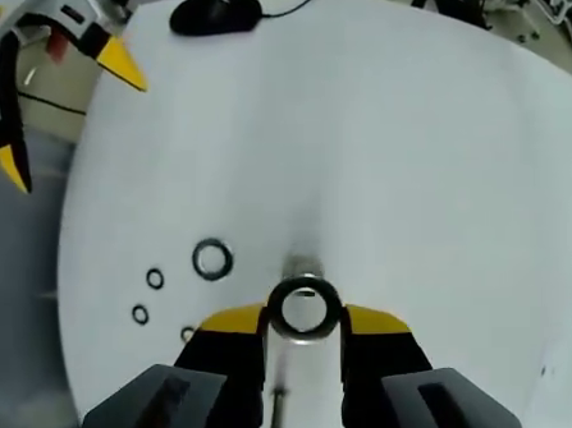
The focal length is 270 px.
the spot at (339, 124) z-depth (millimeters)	230
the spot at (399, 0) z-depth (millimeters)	1015
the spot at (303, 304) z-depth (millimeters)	210
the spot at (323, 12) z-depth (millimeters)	250
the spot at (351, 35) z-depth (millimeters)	245
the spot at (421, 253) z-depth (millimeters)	213
